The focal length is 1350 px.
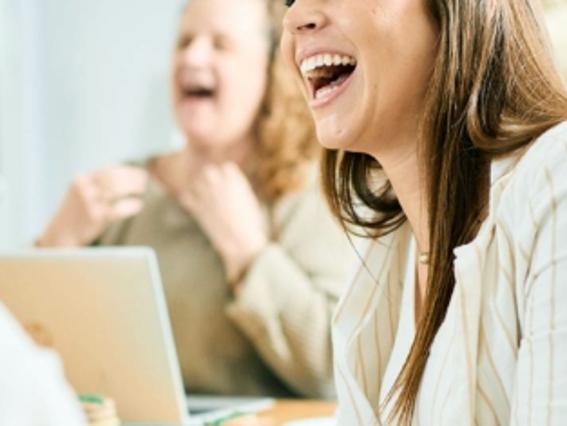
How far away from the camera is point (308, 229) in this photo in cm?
295

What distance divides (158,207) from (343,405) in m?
1.57

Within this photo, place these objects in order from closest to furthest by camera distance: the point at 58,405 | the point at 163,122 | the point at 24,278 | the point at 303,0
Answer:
the point at 58,405 < the point at 303,0 < the point at 24,278 < the point at 163,122

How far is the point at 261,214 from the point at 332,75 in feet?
4.72

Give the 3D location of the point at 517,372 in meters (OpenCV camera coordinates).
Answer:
(0.20, 0.14, 1.20)

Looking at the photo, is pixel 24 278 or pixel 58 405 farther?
pixel 24 278

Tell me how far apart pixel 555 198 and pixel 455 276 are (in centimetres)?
16

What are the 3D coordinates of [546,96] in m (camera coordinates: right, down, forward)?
(0.26, -0.11, 1.35)

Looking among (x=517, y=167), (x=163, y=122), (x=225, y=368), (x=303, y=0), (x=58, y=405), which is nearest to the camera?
(x=58, y=405)

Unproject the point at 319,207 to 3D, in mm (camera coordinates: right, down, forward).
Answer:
(78, -12, 2970)

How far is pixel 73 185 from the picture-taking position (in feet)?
9.82

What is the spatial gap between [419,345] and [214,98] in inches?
70.0

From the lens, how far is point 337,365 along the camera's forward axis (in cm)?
157

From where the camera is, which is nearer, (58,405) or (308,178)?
(58,405)

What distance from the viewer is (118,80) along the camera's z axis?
4.11 metres

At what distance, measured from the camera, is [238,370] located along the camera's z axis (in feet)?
9.59

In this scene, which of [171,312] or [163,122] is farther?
[163,122]

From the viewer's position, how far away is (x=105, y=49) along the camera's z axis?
13.5 ft

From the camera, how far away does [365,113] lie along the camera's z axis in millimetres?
1466

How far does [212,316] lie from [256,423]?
3.03 ft

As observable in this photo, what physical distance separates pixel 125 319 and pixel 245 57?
1306 mm

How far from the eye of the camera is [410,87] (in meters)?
1.45

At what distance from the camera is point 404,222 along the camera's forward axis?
161cm
